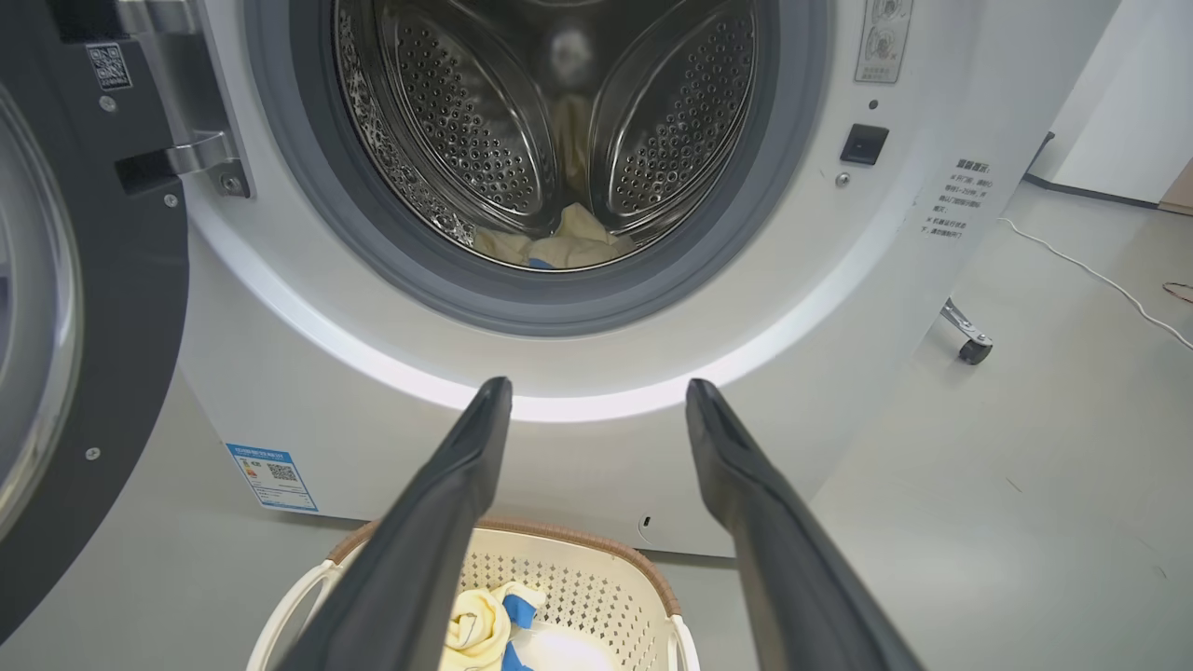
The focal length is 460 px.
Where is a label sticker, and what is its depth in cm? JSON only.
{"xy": [105, 54], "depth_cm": 20.4}
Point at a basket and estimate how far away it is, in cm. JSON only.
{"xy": [610, 597], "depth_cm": 40.8}
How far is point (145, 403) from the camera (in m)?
0.262
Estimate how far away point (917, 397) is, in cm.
81.1
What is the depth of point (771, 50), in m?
0.251
